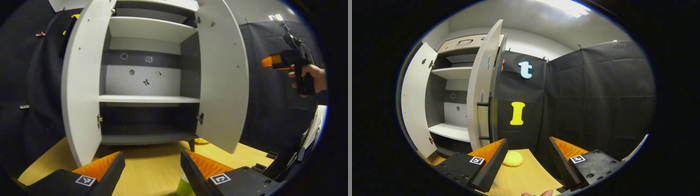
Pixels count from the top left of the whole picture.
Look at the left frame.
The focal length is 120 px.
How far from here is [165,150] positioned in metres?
0.60

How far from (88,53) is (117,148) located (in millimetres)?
558

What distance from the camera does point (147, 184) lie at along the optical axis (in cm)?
31.3

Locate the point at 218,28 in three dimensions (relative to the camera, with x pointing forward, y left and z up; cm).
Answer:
(40.5, -21.5, 33.6)

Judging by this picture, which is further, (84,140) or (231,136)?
(231,136)

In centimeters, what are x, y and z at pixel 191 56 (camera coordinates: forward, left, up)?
(65.9, -11.1, 27.7)

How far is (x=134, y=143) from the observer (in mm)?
438

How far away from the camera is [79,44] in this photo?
6.68 inches

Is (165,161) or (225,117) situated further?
(165,161)

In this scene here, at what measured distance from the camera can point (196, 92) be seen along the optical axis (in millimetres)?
618

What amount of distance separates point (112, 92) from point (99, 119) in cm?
32.5

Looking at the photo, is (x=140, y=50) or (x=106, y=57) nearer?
(x=106, y=57)

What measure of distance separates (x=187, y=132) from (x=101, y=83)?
539 mm

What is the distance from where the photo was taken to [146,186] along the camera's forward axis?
0.991ft

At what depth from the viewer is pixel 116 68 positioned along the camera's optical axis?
647 mm

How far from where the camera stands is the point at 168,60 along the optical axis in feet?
2.53

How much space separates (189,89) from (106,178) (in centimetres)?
64.9
